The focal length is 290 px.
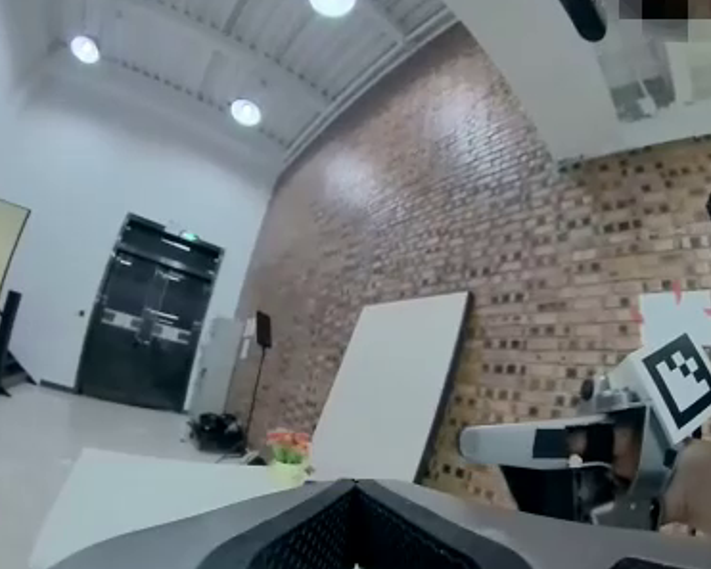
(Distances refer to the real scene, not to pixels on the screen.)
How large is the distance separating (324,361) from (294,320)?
919 millimetres

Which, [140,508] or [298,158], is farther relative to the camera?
[298,158]

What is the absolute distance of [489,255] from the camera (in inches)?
62.99

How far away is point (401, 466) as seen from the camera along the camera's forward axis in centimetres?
117.9

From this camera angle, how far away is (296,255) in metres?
3.88

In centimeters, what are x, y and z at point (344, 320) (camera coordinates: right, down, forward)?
(-9.8, 31.0, 247.3)

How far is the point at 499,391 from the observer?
1250 mm

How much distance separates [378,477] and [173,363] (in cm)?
490.4

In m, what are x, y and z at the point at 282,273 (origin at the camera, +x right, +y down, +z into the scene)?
(-1.024, -0.177, 4.052)

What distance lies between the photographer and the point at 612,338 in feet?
3.15

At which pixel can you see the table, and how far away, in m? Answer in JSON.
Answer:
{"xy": [131, 491], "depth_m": 0.489}

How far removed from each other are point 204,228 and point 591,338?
6036 millimetres

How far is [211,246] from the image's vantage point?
5.44 m

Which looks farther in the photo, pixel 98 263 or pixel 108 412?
pixel 98 263

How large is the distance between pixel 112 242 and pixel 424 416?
5.63m

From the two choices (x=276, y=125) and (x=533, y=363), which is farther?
(x=276, y=125)

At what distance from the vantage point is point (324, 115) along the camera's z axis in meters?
5.02

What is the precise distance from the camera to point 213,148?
563.7 cm
